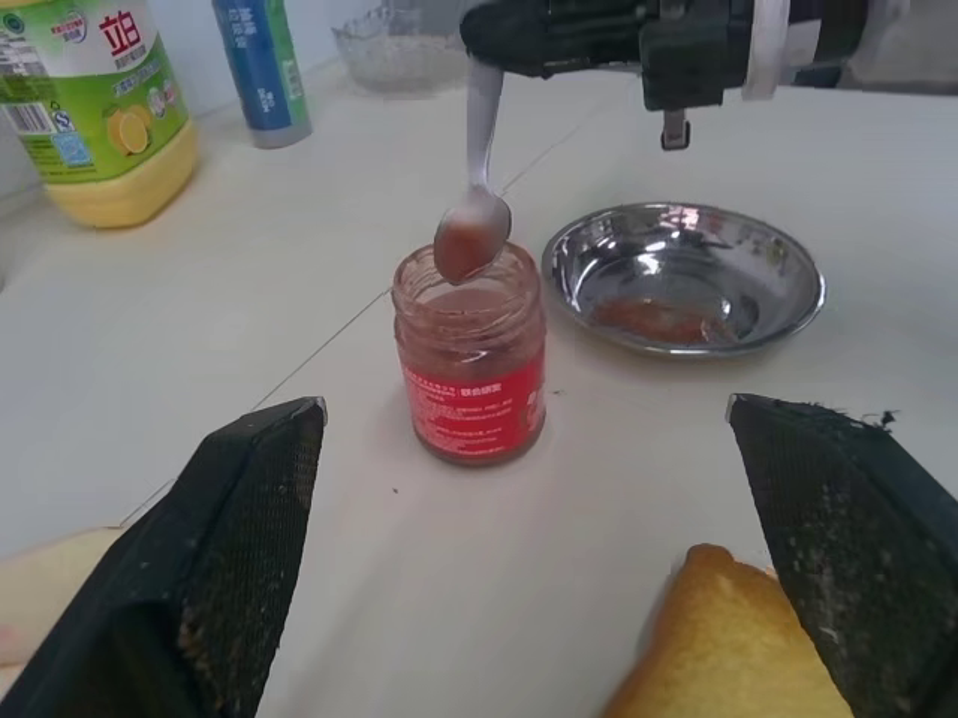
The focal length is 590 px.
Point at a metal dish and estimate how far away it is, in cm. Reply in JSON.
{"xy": [674, 280], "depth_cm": 33.6}
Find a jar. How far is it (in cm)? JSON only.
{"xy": [470, 340], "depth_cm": 21.0}
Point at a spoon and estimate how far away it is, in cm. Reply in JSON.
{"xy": [473, 231], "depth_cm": 19.5}
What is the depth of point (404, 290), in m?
0.22
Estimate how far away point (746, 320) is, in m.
0.31
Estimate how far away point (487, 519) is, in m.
0.24
